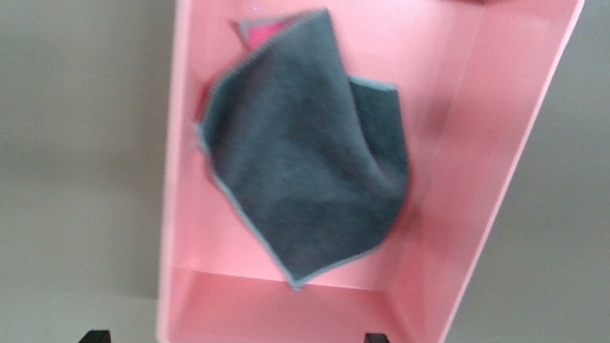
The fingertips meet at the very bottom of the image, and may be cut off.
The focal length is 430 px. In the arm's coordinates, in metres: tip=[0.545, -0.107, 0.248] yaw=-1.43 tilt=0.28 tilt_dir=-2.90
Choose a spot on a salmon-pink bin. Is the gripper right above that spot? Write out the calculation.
Salmon-pink bin: pixel (468, 33)
Where the gripper would land: (246, 149)
Error right in the picture ≈ 0.192 m
Error up in the picture ≈ 0.097 m
Picture right, in the arm's axes = (cos(yaw), sin(yaw)) = (cos(-1.43), sin(-1.43)) = (0.140, -0.990)
Picture up, in the arm's axes = (-sin(yaw), cos(yaw)) = (0.990, 0.140)
Move = error right × picture right + error up × picture up = 0.192 × (0.140, -0.990) + 0.097 × (0.990, 0.140) = (0.123, -0.176) m
New position = tip + move = (0.545, -0.107) + (0.123, -0.176) = (0.668, -0.283) m
Length of the move = √(0.123² + (-0.176)²) = 0.215 m
Lined up (within 0.02 m)? 0.215 ≥ 0.02, so no
